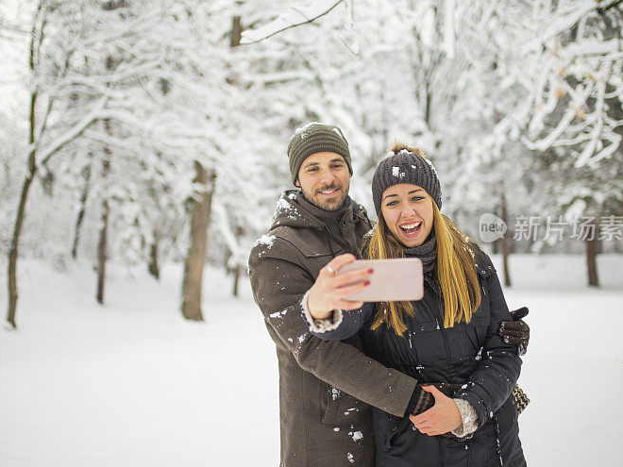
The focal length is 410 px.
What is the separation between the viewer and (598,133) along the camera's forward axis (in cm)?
485

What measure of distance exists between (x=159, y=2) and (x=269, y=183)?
7694 millimetres

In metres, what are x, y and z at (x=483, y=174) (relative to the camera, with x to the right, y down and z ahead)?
(6.13, -2.13, 14.55)

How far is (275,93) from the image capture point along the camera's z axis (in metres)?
11.6

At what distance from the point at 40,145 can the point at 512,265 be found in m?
19.1

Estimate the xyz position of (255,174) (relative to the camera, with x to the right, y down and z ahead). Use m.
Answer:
(-1.48, -1.57, 10.75)

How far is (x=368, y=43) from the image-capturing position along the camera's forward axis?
38.5 ft

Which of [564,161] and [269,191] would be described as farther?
[269,191]

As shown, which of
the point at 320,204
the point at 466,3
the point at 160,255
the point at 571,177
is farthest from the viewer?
the point at 160,255

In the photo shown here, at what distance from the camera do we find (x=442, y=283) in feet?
5.85

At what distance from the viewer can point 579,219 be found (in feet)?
18.4

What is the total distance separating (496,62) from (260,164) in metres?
7.24

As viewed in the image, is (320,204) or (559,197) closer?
(320,204)

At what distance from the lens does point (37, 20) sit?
7.48 meters

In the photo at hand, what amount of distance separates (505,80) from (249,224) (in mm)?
8321

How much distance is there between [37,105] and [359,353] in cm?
953

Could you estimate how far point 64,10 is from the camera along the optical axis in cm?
730

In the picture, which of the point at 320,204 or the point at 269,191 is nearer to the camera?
the point at 320,204

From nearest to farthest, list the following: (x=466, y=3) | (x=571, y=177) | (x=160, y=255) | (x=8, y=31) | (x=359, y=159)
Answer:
(x=466, y=3) < (x=8, y=31) < (x=571, y=177) < (x=359, y=159) < (x=160, y=255)

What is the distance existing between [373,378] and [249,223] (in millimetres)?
11706

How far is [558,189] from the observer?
10225 mm

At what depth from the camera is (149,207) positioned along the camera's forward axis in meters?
15.1

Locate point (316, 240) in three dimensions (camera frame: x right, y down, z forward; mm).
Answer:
(26, 31, 2034)
